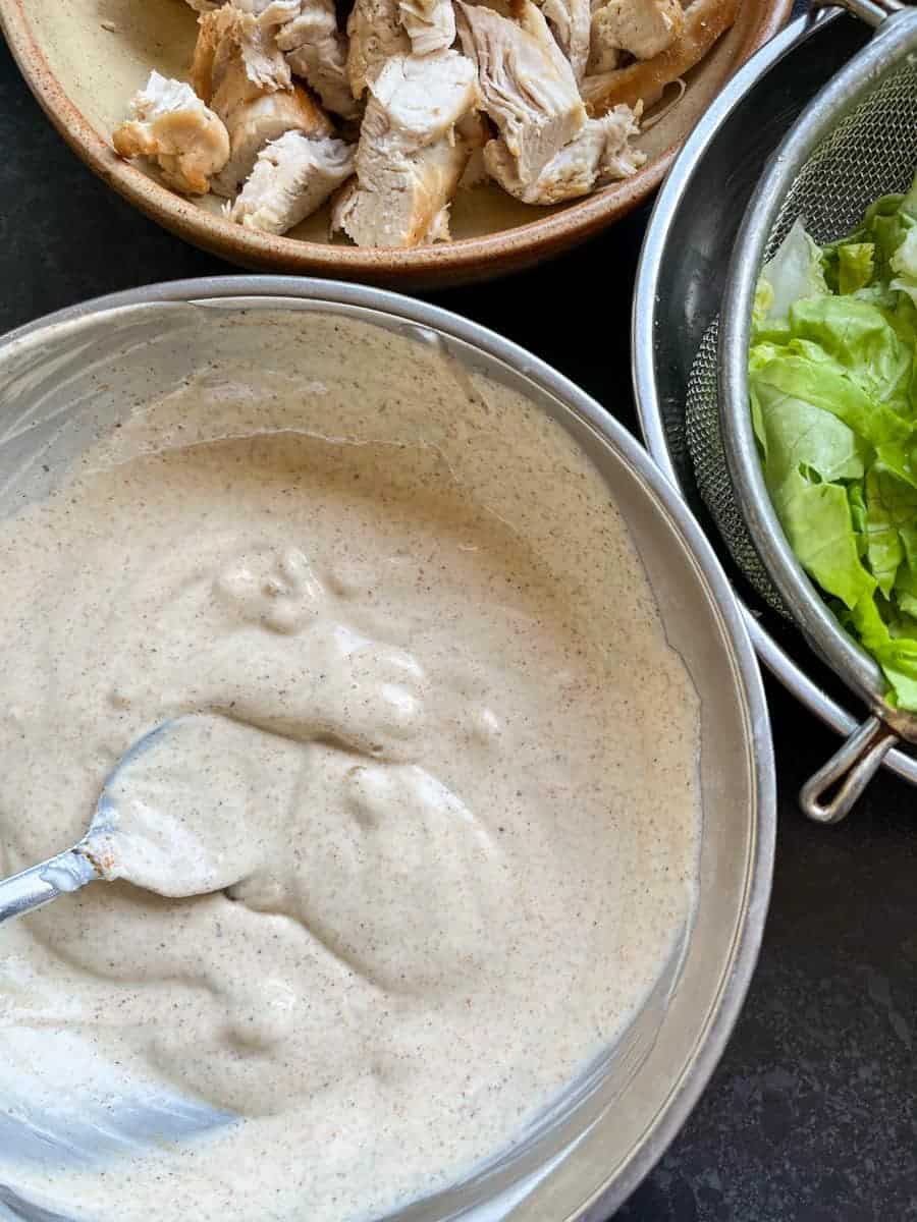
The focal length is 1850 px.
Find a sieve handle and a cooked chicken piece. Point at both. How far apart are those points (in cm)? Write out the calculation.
Sieve handle: pixel (848, 772), depth ≈ 48.9 cm
Cooked chicken piece: pixel (410, 151), depth ≈ 53.5 cm
Gap in the image plane ≈ 21.1 cm
Depth gap = 53.5 - 48.9 = 4.6 cm
Distance = √(gap in the image plane² + depth gap²) = √(21.1² + 4.6²) = 21.6 cm
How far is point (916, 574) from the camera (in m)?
0.53
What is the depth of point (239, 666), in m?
0.50
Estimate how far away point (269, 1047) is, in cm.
48.2
